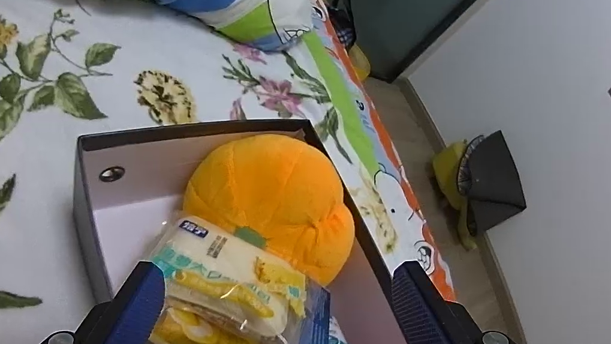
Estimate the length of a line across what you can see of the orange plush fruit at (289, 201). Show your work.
True size ~ 13.4 cm
Edge pixels: (205, 158), (354, 235)
Apparent size = sqrt((354 - 205)**2 + (235 - 158)**2) = 168 px
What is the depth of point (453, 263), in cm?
143.9
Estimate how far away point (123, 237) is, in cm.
30.2
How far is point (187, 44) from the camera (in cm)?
48.0
